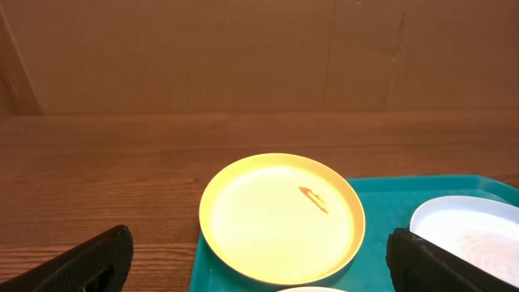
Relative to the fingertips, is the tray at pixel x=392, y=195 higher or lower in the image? higher
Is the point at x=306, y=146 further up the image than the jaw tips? yes
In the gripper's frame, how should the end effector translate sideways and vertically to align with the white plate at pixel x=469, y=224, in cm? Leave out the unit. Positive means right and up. (24.8, -14.6)
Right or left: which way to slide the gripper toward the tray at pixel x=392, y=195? right
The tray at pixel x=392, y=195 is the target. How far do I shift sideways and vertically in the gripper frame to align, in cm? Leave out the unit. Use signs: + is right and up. (17.9, -14.5)
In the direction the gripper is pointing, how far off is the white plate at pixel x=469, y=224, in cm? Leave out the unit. 16.7
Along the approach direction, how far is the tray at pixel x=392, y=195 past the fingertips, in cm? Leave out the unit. 22.1
